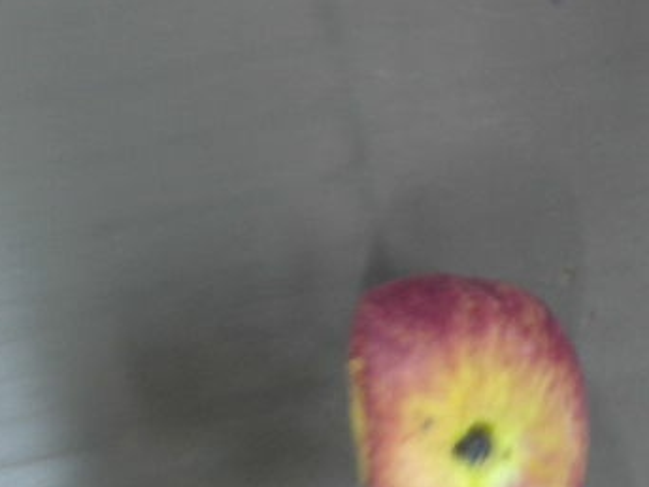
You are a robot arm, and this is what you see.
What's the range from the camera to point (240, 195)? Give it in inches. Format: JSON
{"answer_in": 9.7}

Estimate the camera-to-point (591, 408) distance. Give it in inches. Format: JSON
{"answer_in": 10.2}

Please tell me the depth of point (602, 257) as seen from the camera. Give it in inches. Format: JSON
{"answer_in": 10.0}

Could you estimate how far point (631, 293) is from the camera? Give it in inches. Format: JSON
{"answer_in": 10.1}

